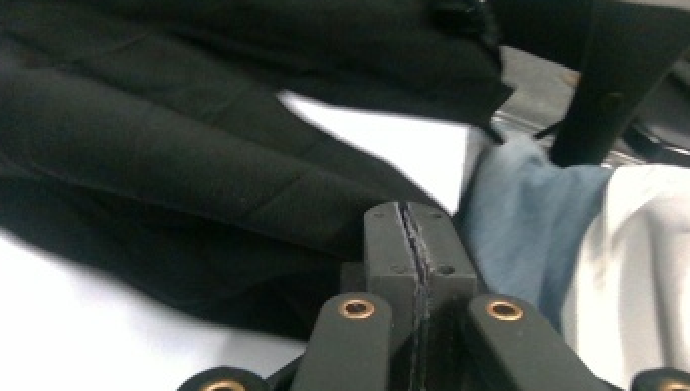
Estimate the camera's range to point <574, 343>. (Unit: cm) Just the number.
25.9
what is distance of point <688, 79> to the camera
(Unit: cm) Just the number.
86.3
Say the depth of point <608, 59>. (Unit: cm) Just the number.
43.6
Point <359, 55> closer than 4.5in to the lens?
no
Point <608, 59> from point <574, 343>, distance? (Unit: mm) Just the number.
317
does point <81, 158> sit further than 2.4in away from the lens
yes
